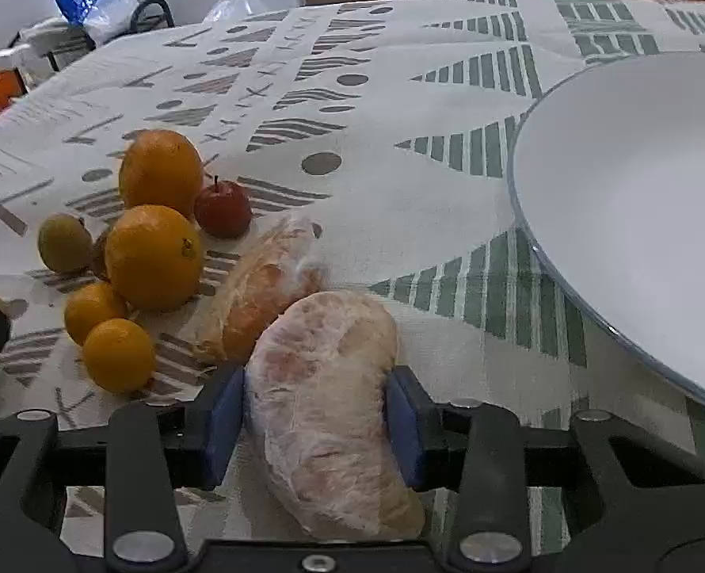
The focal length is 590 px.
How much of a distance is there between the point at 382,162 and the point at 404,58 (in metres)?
0.124

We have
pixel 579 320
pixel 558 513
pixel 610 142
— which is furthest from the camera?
pixel 610 142

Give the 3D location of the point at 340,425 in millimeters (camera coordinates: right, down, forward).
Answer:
(-2, 30, 123)

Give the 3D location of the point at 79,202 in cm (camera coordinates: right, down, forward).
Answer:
(-14.3, -4.2, 28.6)

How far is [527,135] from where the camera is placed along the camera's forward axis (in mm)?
200

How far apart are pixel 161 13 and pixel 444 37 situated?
1709 millimetres

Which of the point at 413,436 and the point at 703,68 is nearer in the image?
the point at 413,436

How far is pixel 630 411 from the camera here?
6.13 inches

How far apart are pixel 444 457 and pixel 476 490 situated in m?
0.024

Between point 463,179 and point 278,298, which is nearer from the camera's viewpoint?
point 278,298

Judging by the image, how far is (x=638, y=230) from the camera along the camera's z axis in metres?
0.202

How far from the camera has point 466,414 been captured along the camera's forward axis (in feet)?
0.325

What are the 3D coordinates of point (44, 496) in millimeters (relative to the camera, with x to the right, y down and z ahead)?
(-43, 31, 73)

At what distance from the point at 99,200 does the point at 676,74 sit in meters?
0.289

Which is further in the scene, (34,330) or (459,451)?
(34,330)

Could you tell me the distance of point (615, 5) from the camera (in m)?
0.387

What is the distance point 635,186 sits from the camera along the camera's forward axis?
21.6cm

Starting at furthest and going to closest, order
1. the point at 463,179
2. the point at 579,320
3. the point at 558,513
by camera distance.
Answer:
the point at 463,179, the point at 579,320, the point at 558,513

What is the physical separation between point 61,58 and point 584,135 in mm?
2125

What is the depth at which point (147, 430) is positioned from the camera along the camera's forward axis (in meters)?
0.085

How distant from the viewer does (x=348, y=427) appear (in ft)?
0.404

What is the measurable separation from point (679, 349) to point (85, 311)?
203mm

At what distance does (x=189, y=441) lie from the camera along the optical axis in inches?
3.68
